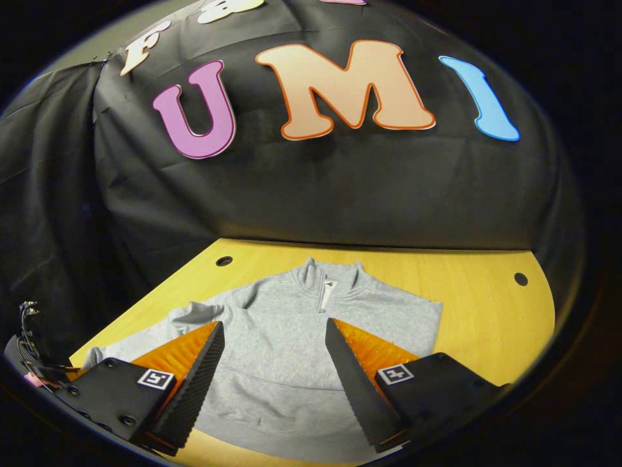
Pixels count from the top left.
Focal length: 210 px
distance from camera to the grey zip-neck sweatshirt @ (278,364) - 0.253 m
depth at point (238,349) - 0.284 m
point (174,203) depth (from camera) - 0.575 m
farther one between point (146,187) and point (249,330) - Point (146,187)
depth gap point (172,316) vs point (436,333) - 0.055 m
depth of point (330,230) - 0.531 m
